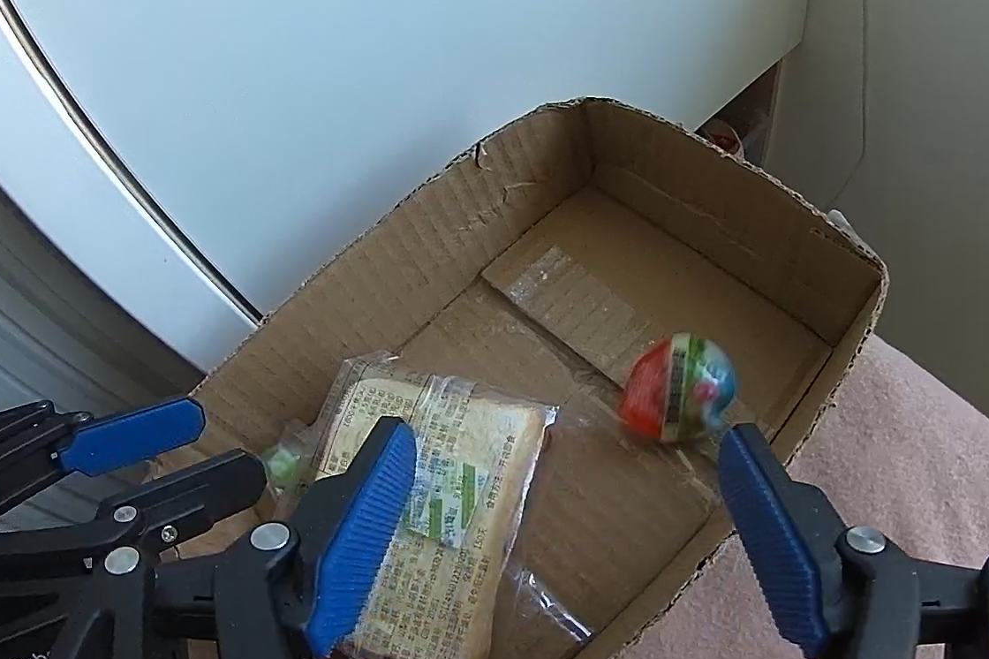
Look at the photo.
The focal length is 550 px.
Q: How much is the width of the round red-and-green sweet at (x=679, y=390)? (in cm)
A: Probably around 4.1 cm.
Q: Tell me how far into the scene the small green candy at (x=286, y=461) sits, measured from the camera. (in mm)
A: 210 mm or so.
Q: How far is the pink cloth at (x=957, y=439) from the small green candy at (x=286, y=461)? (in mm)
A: About 297 mm.
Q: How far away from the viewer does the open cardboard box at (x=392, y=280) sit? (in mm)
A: It's about 228 mm away.
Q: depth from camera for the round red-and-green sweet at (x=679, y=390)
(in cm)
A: 19.1 cm from the camera.
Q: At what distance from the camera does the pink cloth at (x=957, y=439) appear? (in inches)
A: I'd say 7.4 in.
